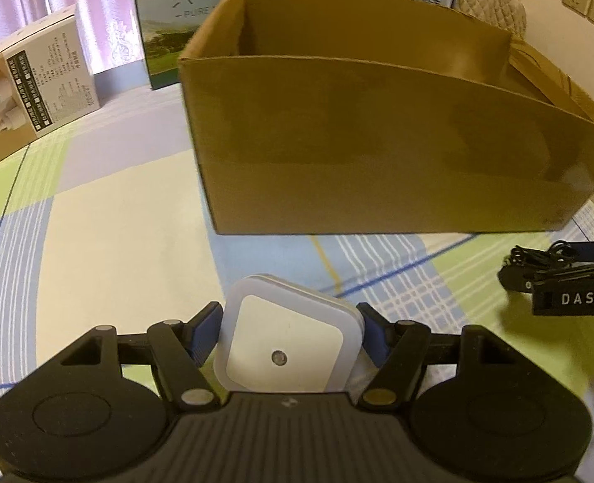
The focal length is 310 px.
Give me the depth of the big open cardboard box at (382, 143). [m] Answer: 0.149 m
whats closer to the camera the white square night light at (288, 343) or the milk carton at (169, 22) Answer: The white square night light
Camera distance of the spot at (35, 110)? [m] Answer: 0.245 m
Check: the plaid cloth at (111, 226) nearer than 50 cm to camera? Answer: Yep
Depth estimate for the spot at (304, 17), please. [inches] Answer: 10.2 in
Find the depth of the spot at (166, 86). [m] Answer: 0.335 m
